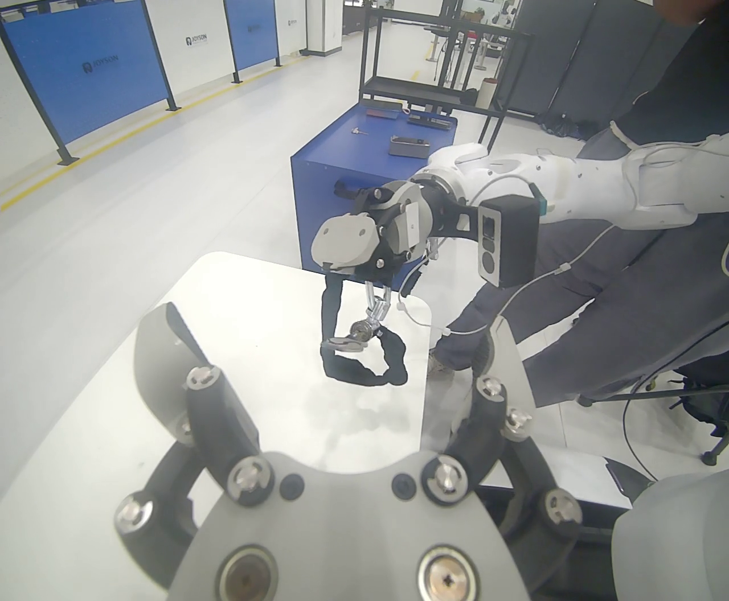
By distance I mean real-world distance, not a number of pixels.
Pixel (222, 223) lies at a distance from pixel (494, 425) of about 2.04 m.
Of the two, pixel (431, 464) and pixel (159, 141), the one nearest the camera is pixel (431, 464).
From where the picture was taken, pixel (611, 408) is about 1.15 m away.
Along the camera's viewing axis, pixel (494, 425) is 0.08 m out.
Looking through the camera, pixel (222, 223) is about 1.81 m away.
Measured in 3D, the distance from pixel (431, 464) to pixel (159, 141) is 3.56 m.
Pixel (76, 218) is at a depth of 1.74 m.
